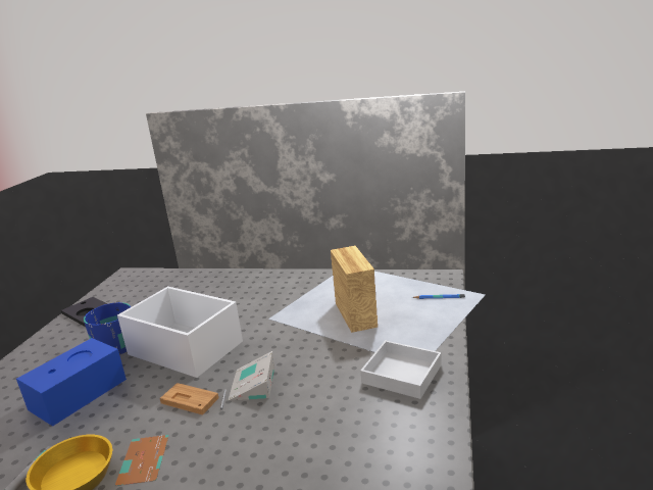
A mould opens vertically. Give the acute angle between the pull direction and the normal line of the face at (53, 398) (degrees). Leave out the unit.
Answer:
90
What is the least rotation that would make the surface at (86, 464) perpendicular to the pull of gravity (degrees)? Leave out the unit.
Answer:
0
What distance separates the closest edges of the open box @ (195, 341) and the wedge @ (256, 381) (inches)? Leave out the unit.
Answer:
1.9
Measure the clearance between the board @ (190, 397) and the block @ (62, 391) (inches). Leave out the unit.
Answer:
4.1
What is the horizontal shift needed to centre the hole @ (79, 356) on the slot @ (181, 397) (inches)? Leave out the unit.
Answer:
7.3
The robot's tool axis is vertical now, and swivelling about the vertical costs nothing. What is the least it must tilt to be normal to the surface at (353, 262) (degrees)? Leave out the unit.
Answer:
0
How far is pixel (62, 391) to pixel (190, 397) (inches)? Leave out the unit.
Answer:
7.7
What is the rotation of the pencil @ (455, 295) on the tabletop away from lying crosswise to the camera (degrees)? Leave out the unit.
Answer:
7
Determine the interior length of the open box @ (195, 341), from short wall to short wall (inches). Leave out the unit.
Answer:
6.5
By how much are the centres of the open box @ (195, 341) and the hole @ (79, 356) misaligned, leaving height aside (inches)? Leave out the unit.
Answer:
6.8
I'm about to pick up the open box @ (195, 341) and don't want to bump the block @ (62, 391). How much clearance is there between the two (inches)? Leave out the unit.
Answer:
2.0
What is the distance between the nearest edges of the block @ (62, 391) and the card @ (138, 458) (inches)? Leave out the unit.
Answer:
5.5
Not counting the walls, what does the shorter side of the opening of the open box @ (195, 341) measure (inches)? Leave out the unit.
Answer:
4.4
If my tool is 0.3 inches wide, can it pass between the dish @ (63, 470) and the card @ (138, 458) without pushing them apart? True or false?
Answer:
True
